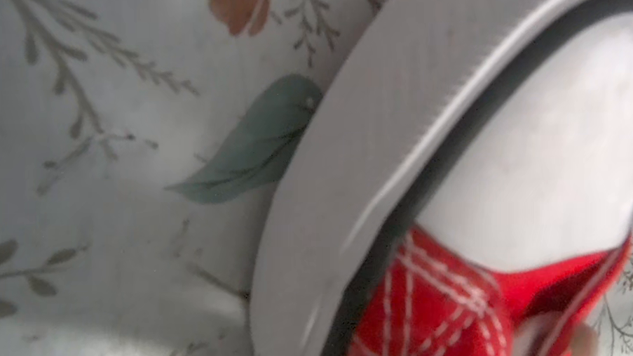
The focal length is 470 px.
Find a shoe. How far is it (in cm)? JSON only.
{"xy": [442, 251], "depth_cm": 7.5}
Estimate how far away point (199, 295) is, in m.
0.09
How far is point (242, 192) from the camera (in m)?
0.09
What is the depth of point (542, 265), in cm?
8.3
